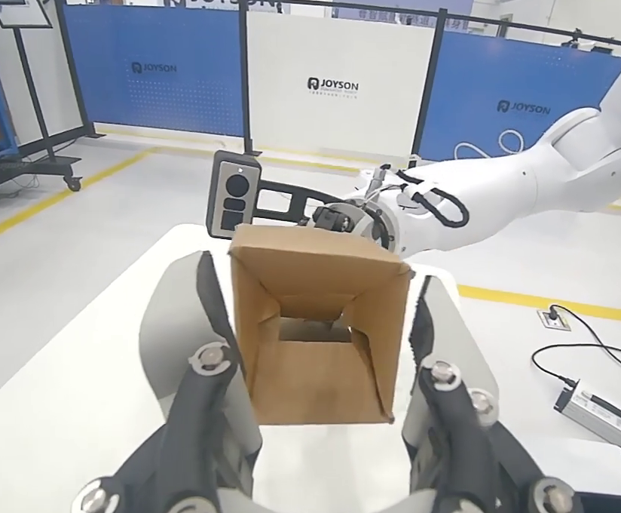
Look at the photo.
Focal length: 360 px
Quick one: depth of pixel (536, 354)? 1.36 m
Determine whether pixel (68, 256) is positioned farther from the camera than pixel (22, 34). (yes/no) No
Now find how far pixel (151, 206) is from pixel (68, 256). 0.64 m
